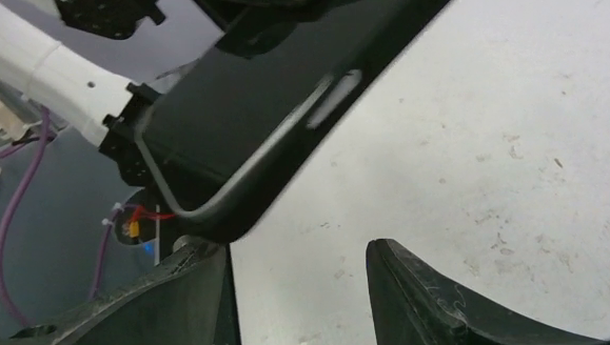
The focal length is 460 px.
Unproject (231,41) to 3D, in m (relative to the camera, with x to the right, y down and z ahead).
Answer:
(-0.027, -0.047, 0.167)

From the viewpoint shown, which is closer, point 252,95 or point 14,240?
point 252,95

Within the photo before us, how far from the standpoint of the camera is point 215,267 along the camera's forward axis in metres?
0.137

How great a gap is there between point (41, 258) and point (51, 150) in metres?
0.228

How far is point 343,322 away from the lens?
0.409 meters

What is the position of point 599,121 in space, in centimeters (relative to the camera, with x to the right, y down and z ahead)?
(29.6, -5.1, 45.9)

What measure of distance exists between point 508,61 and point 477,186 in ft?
0.625

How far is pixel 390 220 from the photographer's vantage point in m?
0.463

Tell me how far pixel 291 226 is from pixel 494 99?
0.271 metres

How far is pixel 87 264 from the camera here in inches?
21.91

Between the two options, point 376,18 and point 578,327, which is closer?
point 376,18

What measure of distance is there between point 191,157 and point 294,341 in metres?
0.317

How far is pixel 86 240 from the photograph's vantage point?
584mm

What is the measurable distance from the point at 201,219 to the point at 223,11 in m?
0.110

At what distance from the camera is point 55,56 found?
1.441 feet

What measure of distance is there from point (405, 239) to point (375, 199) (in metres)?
0.059

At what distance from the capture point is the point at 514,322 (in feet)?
0.262

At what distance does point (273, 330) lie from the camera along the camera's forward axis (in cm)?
42.6

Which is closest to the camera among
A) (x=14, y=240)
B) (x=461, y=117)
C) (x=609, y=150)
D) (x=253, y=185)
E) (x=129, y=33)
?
(x=253, y=185)

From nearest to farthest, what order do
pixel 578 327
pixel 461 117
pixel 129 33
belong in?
pixel 129 33 → pixel 578 327 → pixel 461 117

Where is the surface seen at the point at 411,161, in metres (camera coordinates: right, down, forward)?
(0.116, -0.012, 0.502)

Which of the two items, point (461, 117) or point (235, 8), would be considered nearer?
point (235, 8)

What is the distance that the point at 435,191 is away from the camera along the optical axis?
1.534 feet
